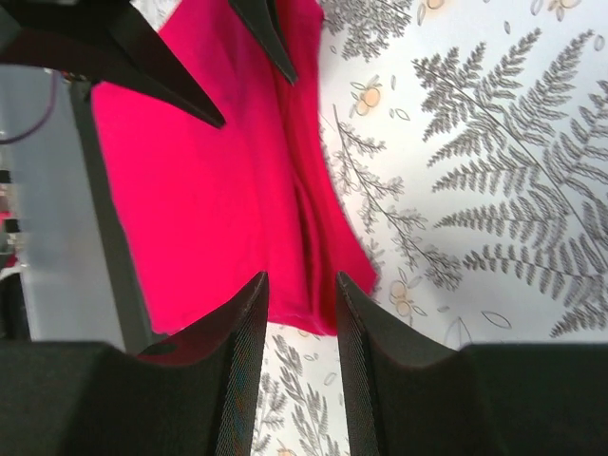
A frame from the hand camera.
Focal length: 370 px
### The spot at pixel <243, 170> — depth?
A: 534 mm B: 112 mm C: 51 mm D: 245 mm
D

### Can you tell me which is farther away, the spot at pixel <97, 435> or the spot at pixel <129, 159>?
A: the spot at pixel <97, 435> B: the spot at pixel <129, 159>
B

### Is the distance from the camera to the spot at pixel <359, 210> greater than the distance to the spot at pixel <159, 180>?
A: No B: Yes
A

